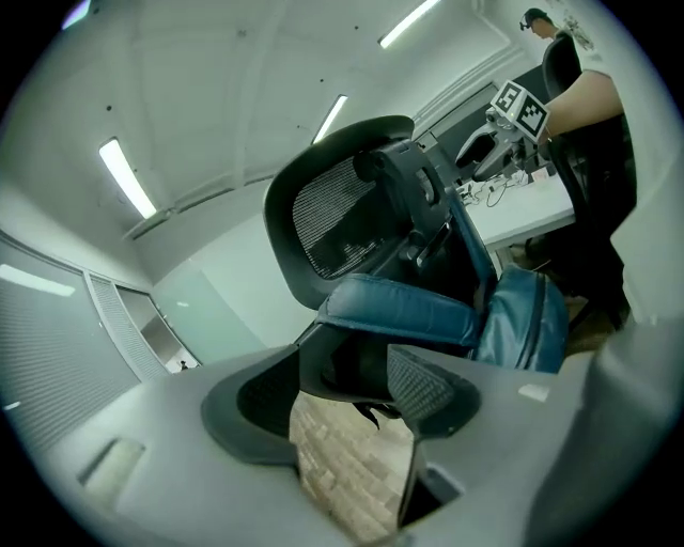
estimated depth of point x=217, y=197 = 2423 millimetres
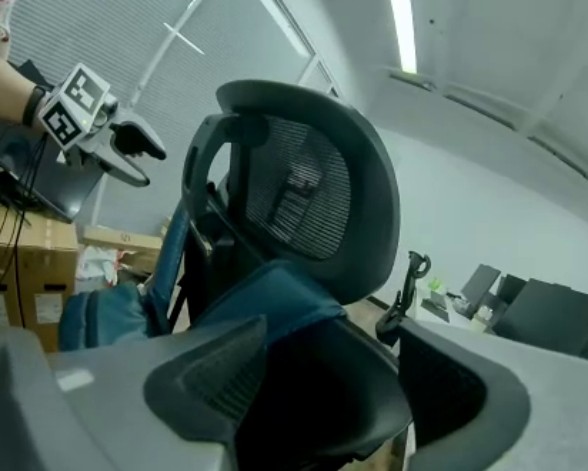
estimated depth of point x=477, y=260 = 2093 millimetres
